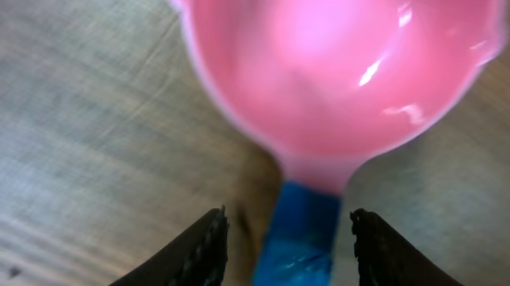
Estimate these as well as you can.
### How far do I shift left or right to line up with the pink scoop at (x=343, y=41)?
right by 1.6cm

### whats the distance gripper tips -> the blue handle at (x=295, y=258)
1.1cm

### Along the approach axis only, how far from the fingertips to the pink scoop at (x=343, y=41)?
3.2cm

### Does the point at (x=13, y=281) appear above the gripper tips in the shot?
no

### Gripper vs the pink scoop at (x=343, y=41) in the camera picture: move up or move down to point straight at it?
up

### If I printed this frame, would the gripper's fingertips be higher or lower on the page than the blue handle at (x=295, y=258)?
higher

